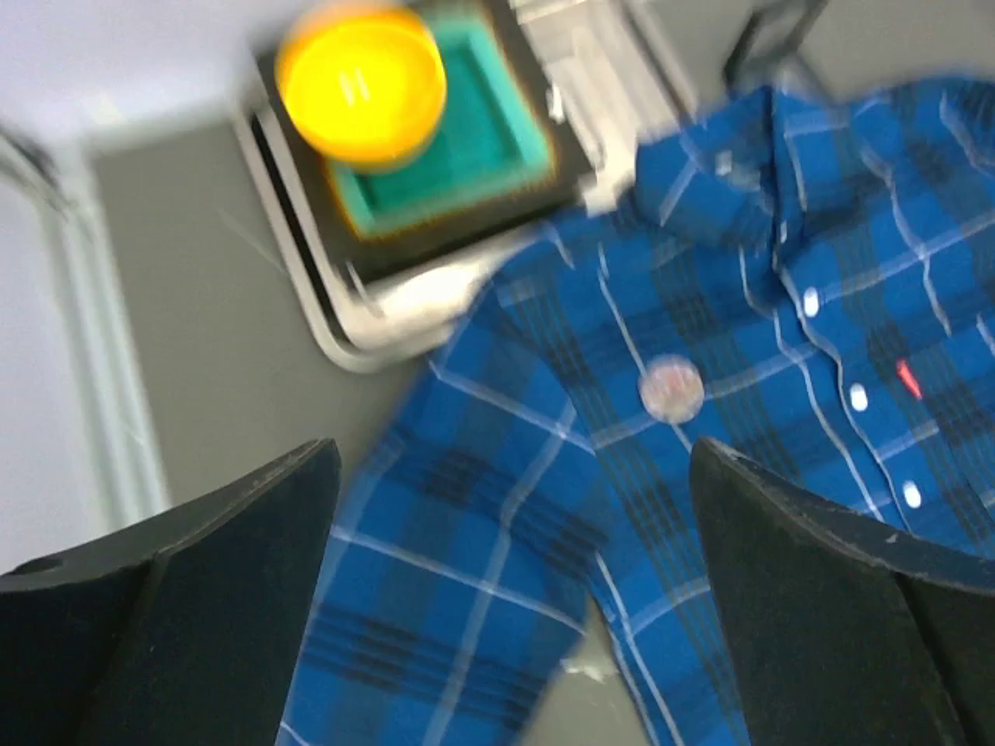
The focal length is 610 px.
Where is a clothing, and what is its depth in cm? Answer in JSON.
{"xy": [796, 247], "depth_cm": 45.3}
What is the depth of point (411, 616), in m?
0.405
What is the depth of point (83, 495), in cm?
42.8
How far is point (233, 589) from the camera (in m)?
0.095
